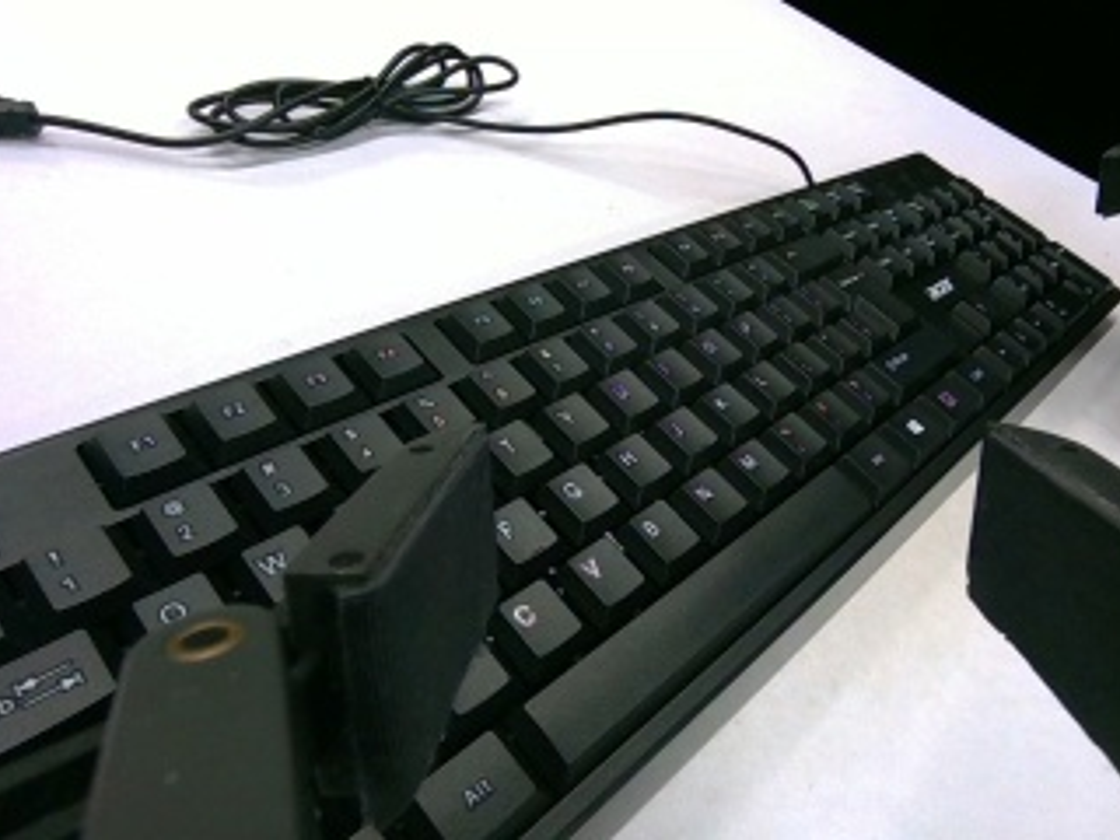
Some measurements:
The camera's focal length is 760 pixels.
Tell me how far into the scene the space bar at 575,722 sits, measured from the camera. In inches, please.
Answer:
5.8
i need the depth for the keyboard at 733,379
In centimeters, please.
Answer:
23.4
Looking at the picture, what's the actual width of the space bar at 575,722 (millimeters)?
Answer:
16
